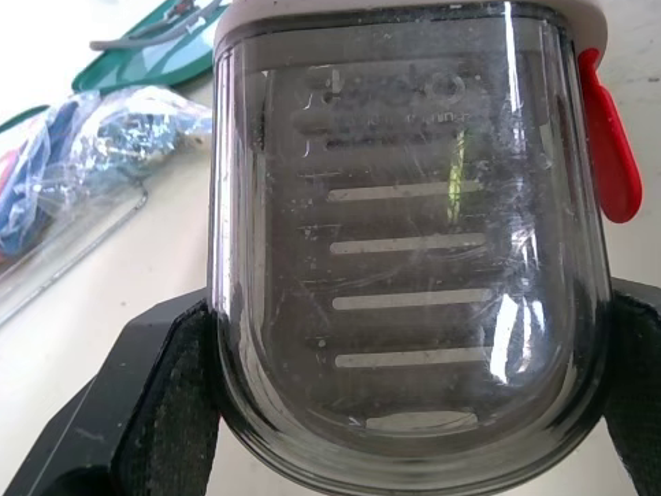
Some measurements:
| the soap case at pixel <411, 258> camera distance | 84 millimeters |
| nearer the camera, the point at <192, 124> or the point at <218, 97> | the point at <218, 97> |
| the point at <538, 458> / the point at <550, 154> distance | 48 millimeters |
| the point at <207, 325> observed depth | 89 millimeters |
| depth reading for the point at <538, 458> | 81 millimeters |
